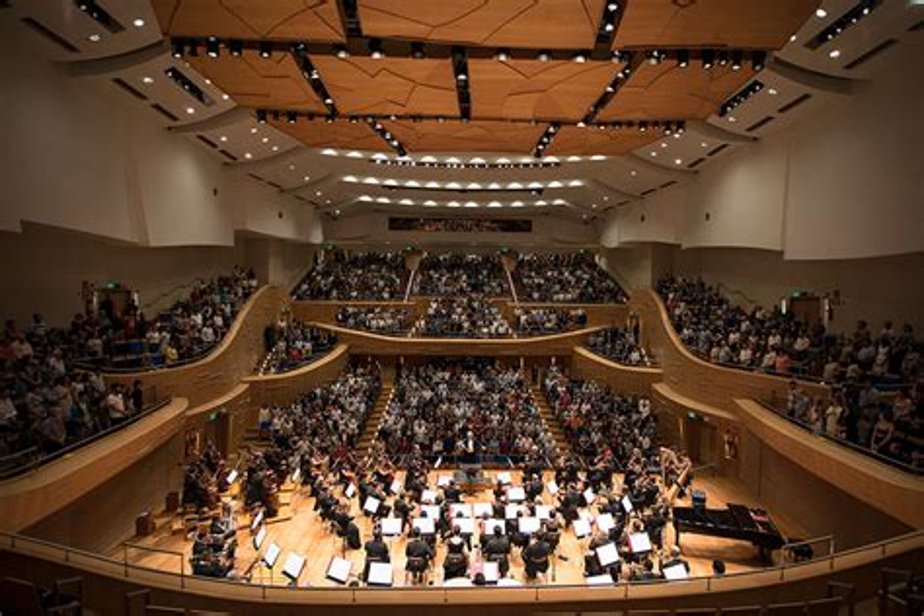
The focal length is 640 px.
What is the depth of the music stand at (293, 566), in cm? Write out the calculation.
Endpoints: (299, 554), (288, 578)
Actual span ~ 34.7 cm
Span in pixels = sqrt((299 - 288)**2 + (578 - 554)**2) = 26 px
Depth = focal length * actual span / span in pixels = 640 * 34.7 / 26 = 854.2 cm
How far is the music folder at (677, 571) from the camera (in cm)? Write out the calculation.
Endpoints: (662, 574), (687, 570)
Actual span ~ 33.4 cm
Span in pixels = sqrt((687 - 662)**2 + (574 - 570)**2) = 25 px
Depth = focal length * actual span / span in pixels = 640 * 33.4 / 25 = 855.0 cm
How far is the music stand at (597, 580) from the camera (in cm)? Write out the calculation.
Endpoints: (585, 580), (612, 578)
Actual span ~ 37.3 cm
Span in pixels = sqrt((612 - 585)**2 + (580 - 578)**2) = 27 px
Depth = focal length * actual span / span in pixels = 640 * 37.3 / 27 = 884.1 cm
